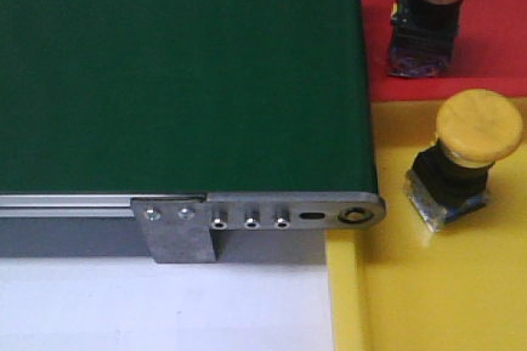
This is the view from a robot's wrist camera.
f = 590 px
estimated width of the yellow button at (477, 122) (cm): 4
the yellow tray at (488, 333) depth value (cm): 31
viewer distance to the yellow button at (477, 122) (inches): 11
